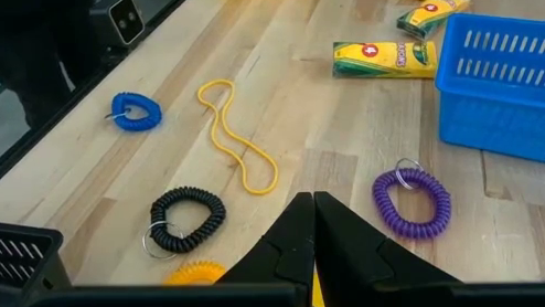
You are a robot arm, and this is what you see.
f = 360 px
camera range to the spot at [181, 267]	232 millimeters.
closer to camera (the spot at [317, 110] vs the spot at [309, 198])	The spot at [309, 198].
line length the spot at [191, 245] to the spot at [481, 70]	284 millimeters.
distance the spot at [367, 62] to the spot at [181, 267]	235 millimeters.
